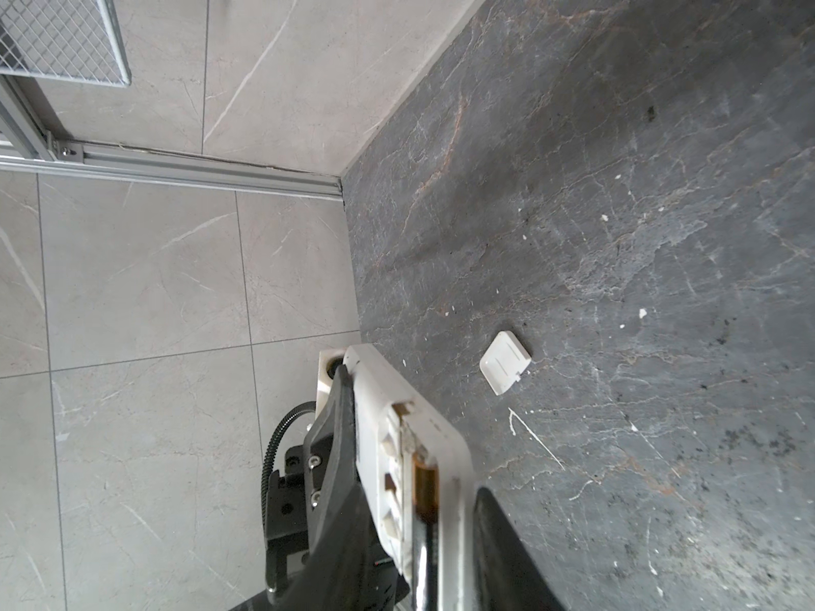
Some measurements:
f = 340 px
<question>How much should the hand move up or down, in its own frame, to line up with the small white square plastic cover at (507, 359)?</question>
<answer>10.3 cm down.</answer>
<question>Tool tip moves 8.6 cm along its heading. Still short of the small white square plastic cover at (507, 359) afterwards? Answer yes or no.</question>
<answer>Yes.</answer>
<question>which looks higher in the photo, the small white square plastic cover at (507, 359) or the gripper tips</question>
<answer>The small white square plastic cover at (507, 359).</answer>
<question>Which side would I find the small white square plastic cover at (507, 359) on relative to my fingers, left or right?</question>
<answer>Right.</answer>
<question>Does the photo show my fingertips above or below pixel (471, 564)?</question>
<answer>Above.</answer>
